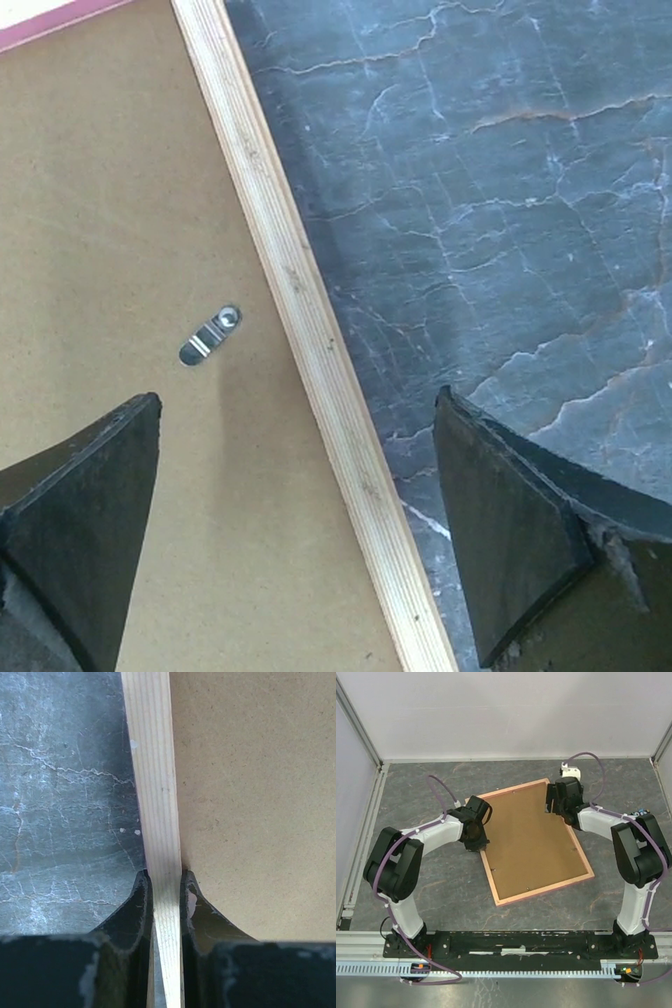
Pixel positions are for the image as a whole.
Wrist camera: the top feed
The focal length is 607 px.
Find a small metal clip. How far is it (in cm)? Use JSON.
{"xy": [207, 336], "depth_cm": 19.8}
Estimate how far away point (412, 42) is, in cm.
20.0
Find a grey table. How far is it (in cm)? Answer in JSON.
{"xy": [623, 211], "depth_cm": 19.3}
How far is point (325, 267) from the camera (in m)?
0.20
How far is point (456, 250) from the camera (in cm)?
19.6
